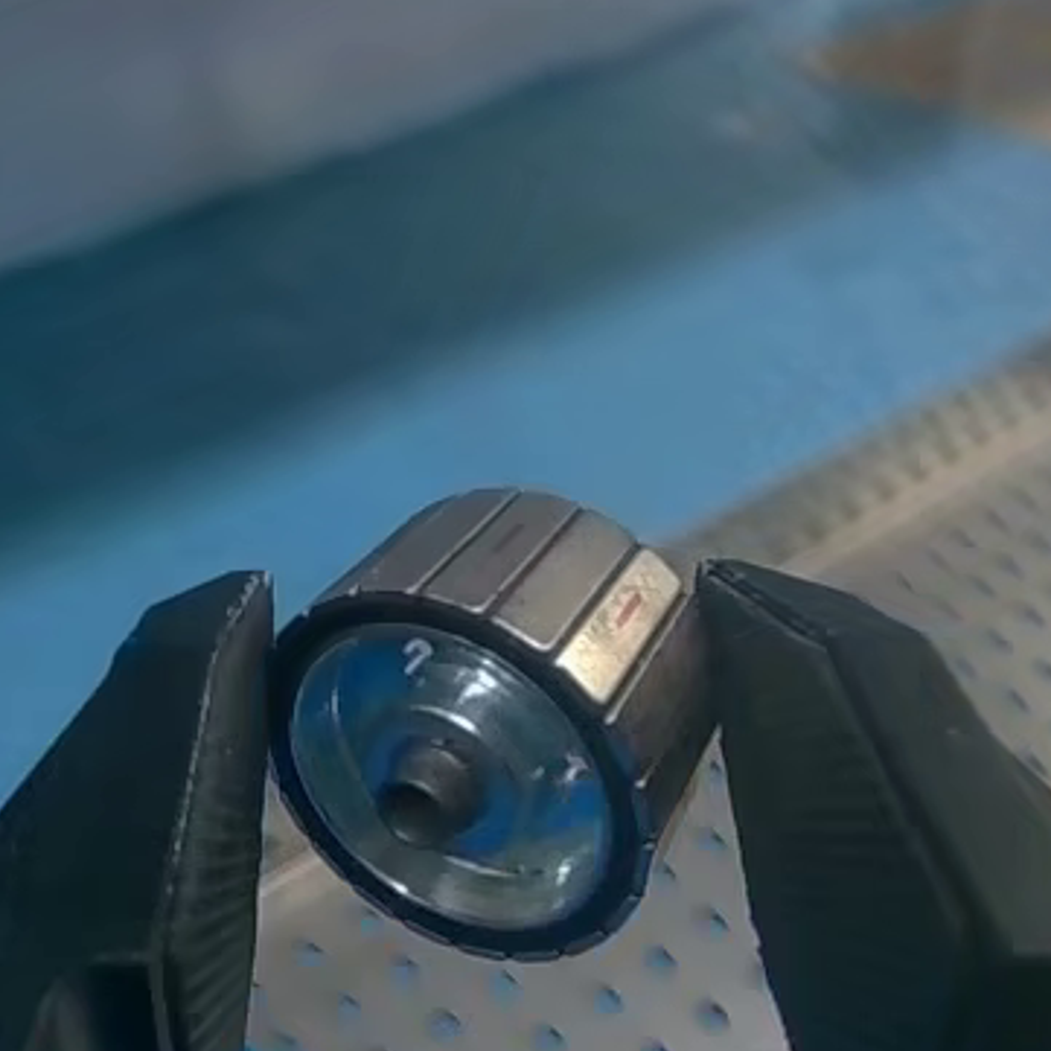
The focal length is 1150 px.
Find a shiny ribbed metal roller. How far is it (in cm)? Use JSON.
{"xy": [493, 711], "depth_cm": 9.5}
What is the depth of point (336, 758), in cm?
10.3
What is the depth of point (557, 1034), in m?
0.24
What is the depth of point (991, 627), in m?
0.31
